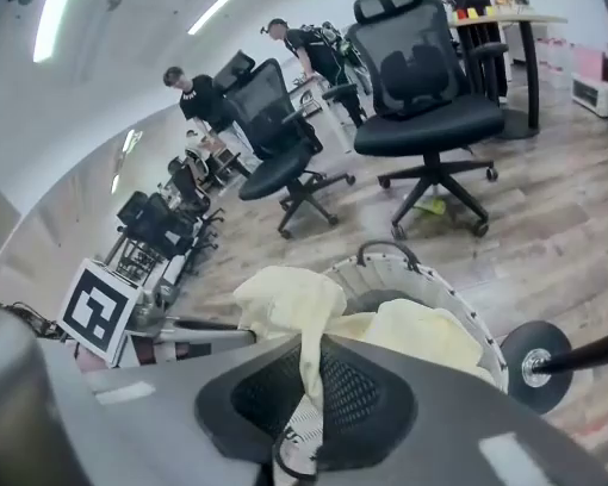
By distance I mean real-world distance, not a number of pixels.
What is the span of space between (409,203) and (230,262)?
4.897ft

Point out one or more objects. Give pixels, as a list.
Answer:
- pale yellow garment (296,298)

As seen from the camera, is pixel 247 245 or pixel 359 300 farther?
pixel 247 245

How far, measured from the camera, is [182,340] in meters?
0.147

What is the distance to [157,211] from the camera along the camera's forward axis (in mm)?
1467

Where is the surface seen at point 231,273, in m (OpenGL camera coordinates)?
(-0.617, -0.256, -1.480)

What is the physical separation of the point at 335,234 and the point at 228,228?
164.2 centimetres

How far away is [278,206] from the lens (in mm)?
1706

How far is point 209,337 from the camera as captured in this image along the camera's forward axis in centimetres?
15.6

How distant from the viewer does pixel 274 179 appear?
918 mm

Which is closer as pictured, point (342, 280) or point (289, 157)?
point (342, 280)

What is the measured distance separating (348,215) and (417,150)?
0.638m

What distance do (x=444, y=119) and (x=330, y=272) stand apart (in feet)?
1.835

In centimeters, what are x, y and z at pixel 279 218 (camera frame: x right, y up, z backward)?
(-21.2, 21.2, -154.9)

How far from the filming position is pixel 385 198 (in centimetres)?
97.6

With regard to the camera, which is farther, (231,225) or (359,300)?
(231,225)

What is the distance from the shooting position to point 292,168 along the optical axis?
861mm

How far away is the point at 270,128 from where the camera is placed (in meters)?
1.100
